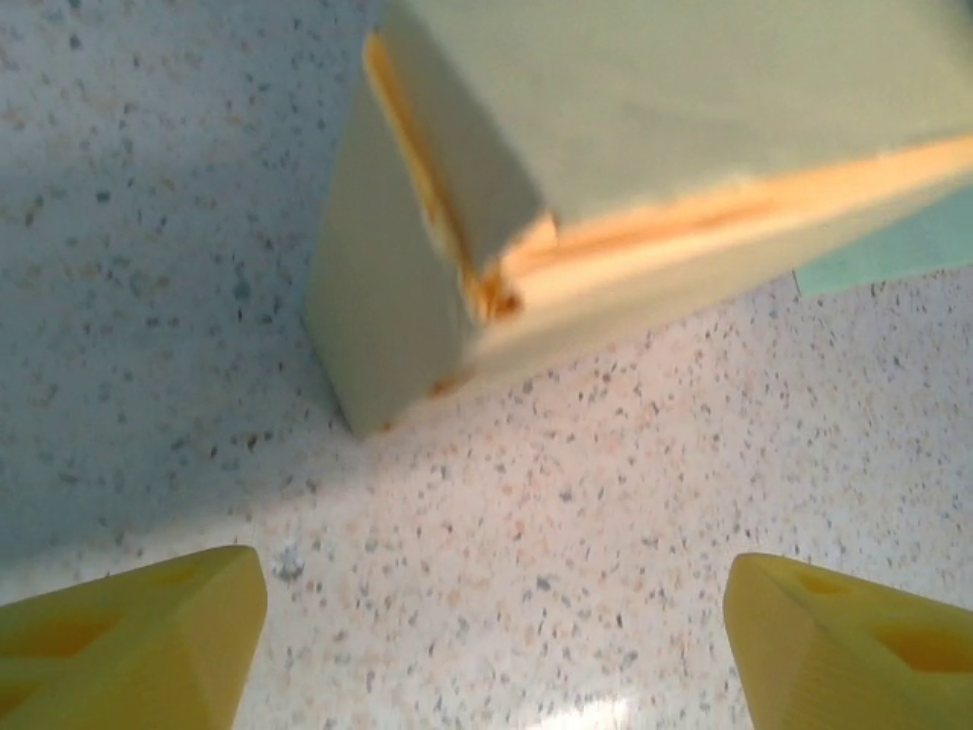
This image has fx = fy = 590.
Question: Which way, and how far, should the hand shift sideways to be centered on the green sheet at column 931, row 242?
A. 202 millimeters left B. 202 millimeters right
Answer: B

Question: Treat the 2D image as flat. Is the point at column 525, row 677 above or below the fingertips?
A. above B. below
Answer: B

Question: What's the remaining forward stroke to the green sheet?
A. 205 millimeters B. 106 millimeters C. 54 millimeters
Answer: A

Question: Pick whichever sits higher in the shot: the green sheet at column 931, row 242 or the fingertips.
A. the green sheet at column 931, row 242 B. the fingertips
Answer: A

